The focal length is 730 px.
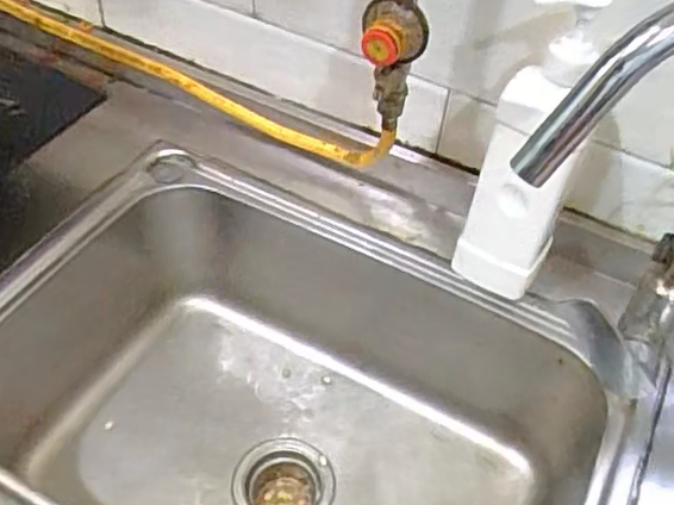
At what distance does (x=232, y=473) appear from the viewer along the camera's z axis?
30.26 inches

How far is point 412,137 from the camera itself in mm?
805

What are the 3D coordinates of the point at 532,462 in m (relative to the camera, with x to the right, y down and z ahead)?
(0.219, 0.235, 0.801)

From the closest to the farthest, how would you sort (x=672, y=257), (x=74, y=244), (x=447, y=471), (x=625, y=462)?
(x=672, y=257) < (x=625, y=462) < (x=74, y=244) < (x=447, y=471)

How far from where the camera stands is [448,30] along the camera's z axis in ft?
2.23

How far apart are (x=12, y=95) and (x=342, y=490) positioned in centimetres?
53.5

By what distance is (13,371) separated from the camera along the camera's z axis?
32.74 inches

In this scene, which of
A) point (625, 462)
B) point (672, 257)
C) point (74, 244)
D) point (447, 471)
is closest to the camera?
point (672, 257)

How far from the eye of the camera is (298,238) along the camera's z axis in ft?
2.67

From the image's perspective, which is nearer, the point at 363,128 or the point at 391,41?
the point at 391,41

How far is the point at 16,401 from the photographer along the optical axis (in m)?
0.82

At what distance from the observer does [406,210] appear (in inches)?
31.86

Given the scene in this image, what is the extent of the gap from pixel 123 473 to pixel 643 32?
0.66m

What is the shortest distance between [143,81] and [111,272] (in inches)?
9.42

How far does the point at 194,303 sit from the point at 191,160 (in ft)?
0.60

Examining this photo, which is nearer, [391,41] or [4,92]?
[391,41]

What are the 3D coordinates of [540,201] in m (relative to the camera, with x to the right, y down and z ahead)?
(0.179, -0.044, 0.639)

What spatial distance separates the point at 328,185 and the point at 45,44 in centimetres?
40.9

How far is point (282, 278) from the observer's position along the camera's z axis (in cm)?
85.6

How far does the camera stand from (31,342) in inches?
33.53

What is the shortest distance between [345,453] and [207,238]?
0.29m

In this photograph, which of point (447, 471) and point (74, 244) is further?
point (447, 471)

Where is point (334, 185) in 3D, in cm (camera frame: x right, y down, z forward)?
(-0.3, -7.5, 82.4)
